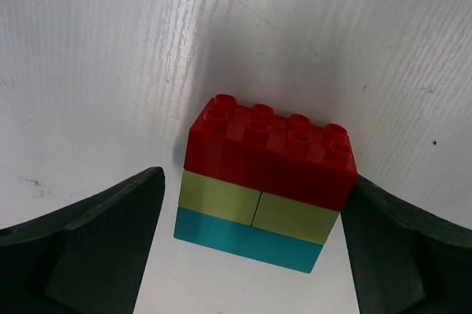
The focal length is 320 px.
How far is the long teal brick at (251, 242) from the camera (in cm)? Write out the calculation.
Actual size: about 6.2 cm
Endpoints: (176, 222), (316, 260)
Size in pixels = sqrt((316 - 176)^2 + (260 - 222)^2) = 145 px
Depth = focal length * actual size / size in pixels = 320 * 6.2 / 145 = 13.7 cm
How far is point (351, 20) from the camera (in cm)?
12.1
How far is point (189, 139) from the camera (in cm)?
11.6
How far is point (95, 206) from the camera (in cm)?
9.8
